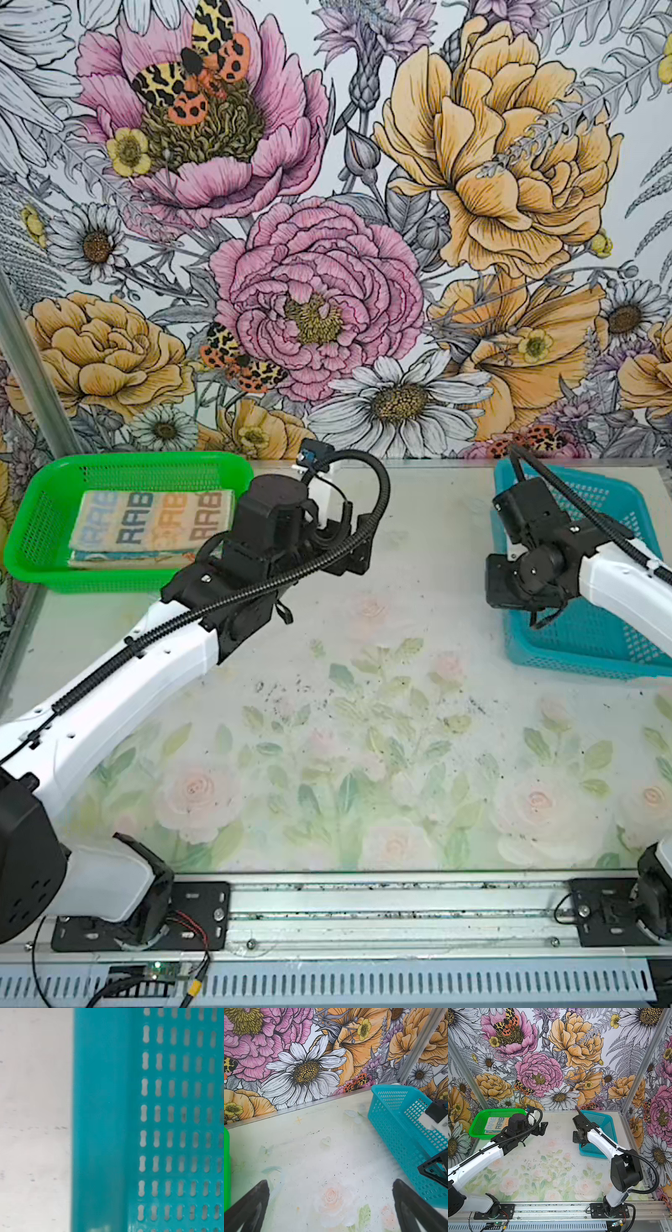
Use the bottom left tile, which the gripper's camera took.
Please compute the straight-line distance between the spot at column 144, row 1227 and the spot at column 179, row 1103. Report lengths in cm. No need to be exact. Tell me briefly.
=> I'd say 8 centimetres.
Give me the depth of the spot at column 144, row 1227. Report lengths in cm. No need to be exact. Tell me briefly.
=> 15 centimetres from the camera.
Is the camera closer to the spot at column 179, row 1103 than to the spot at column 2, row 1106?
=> Yep
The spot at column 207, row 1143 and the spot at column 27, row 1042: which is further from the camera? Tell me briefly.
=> the spot at column 27, row 1042
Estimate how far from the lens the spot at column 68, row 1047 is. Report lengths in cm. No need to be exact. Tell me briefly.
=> Depth: 22 centimetres.
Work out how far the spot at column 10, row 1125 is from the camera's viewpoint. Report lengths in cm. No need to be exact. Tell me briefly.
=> Depth: 21 centimetres.
